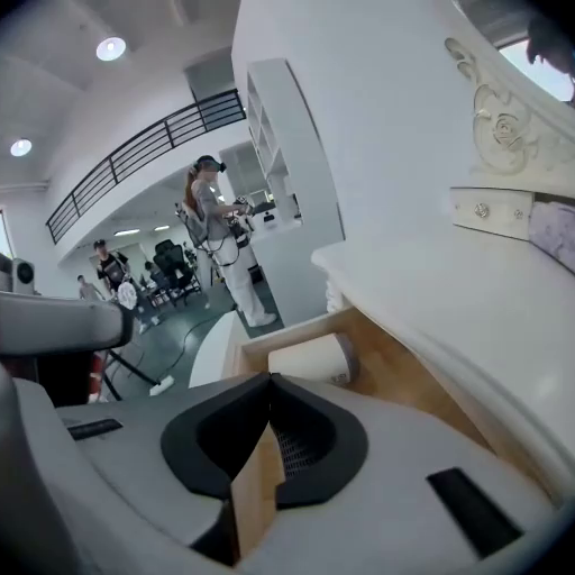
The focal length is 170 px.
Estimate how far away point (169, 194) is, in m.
3.78
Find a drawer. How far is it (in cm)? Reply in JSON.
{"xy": [409, 376], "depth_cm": 18.3}
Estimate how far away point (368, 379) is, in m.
0.21
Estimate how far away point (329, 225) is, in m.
1.02
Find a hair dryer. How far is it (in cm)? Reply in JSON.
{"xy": [307, 358], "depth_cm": 20.6}
